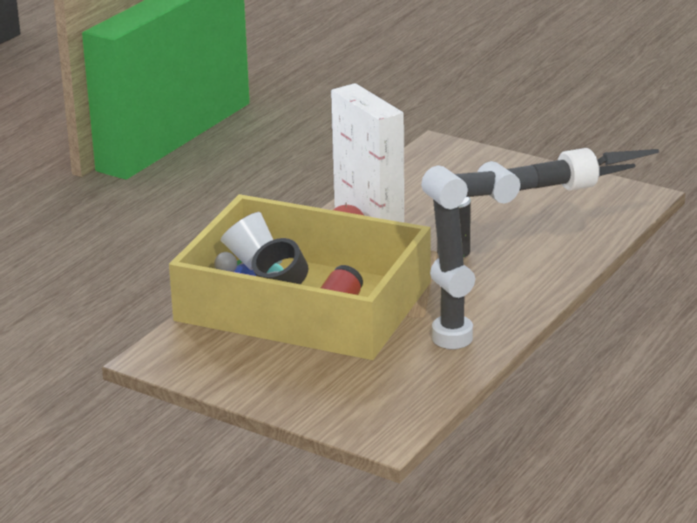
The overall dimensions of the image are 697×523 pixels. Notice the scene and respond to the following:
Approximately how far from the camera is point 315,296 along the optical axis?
3.299 m

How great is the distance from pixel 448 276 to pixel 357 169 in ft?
1.609

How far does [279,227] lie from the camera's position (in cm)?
361.8

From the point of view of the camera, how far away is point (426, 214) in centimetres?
380.4

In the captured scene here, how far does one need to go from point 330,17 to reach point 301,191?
1411mm

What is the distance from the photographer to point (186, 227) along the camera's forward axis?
5389mm

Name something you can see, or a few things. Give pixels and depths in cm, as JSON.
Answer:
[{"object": "cup", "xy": [246, 237], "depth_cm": 344.5}]

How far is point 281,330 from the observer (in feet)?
11.037

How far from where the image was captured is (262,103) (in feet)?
20.172

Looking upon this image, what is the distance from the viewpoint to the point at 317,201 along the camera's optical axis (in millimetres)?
5512

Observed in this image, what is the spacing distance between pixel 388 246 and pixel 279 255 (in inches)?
9.46

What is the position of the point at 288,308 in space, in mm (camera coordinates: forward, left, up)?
(3334, 107, -84)

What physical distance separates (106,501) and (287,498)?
0.411 metres

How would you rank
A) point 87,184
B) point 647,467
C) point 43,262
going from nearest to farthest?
point 647,467 → point 43,262 → point 87,184

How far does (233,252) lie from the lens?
11.390 feet

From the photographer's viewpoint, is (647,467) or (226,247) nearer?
(226,247)

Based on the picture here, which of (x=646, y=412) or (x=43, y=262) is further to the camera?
(x=43, y=262)

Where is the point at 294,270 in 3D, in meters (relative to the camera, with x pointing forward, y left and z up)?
(3.338, 0.098, -0.016)
